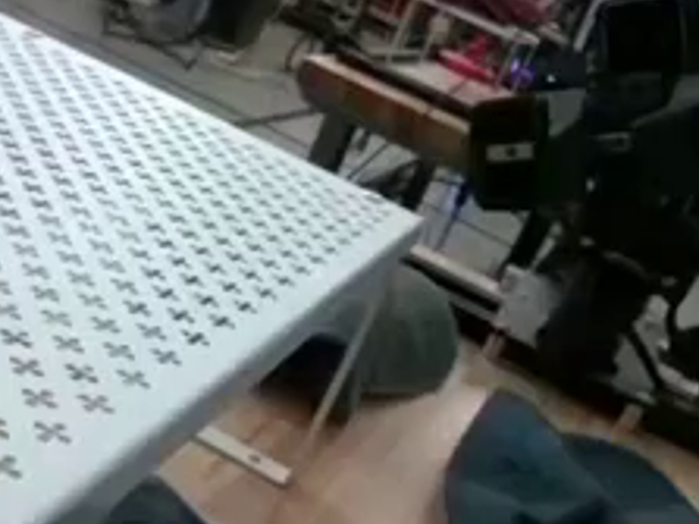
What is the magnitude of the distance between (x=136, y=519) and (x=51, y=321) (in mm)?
157

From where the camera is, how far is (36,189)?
257 millimetres

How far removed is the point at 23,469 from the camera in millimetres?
152

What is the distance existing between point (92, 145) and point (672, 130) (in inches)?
13.39

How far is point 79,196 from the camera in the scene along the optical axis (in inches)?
10.39

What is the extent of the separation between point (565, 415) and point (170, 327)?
566 mm

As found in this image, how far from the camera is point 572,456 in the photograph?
0.542 m

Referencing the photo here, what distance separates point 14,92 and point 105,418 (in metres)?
0.184

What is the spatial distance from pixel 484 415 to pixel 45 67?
310 millimetres

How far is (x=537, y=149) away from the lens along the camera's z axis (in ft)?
1.900

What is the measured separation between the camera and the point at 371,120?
2.122ft

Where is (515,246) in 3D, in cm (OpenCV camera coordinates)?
(13.1, -1.1, 83.7)

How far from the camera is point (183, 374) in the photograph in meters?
0.198

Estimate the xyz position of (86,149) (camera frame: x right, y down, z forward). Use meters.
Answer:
(-0.078, -0.033, 0.302)

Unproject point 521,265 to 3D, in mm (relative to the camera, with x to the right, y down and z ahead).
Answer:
(138, 5, 845)

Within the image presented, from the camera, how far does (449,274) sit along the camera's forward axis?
0.817m

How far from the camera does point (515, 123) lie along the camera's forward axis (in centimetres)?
59.2
